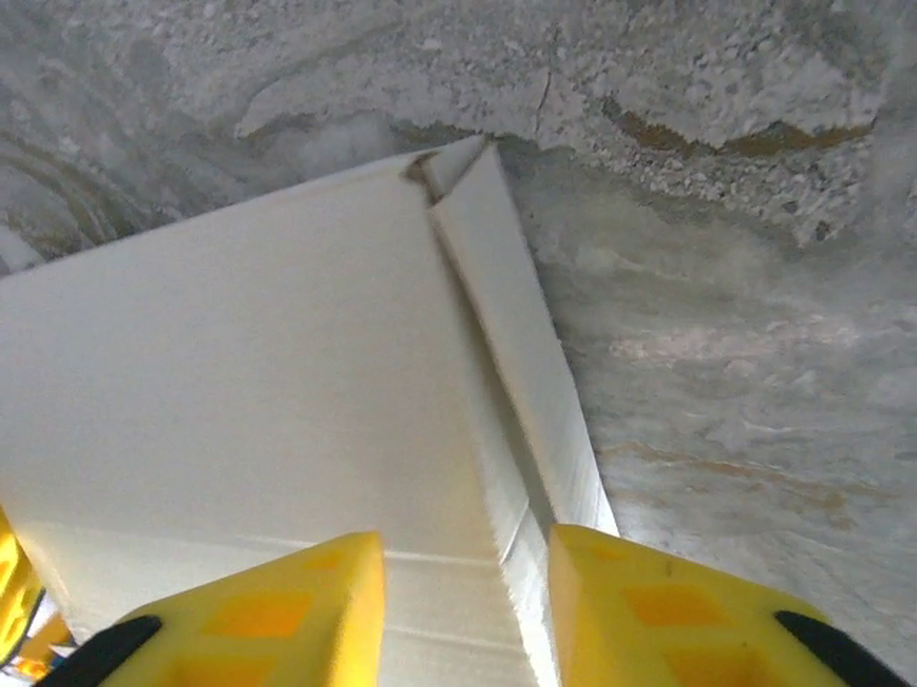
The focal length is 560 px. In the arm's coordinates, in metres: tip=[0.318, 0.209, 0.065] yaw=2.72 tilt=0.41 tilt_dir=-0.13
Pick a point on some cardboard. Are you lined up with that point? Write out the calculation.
Cardboard: pixel (294, 368)
Going straight down, the gripper lands at: (518, 447)
Gap right in the picture ≈ -0.051 m
Gap up in the picture ≈ 0.010 m
Picture right, in the arm's axes = (cos(yaw), sin(yaw)) = (cos(2.72), sin(2.72)) = (-0.912, 0.409)
Picture up, in the arm's axes = (-sin(yaw), cos(yaw)) = (-0.409, -0.912)
Move = gap right × picture right + gap up × picture up = -0.051 × (-0.912, 0.409) + 0.010 × (-0.409, -0.912) = (0.042, -0.030) m
Goal = tip + move = (0.318, 0.209) + (0.042, -0.030) = (0.360, 0.179) m
Distance to move = √(0.042² + (-0.030)²) = 0.052 m
Lined up (within 0.02 m)? 0.052 ≥ 0.02, so no
